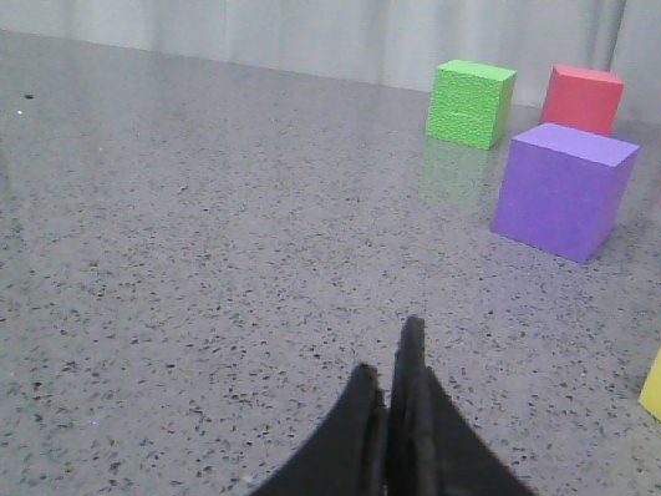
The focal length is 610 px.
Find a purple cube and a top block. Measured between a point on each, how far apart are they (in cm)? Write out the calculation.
Purple cube: pixel (565, 180), depth ≈ 34.1 cm
Top block: pixel (581, 100), depth ≈ 58.5 cm
Difference across the image ≈ 13.8 cm
Depth difference = 58.5 − 34.1 = 24.4 cm
Total distance = √(difference across the image² + depth difference²) = √(13.8² + 24.4²) = 28.0 cm
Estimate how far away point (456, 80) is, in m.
0.522
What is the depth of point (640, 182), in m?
0.509
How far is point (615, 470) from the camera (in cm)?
21.0
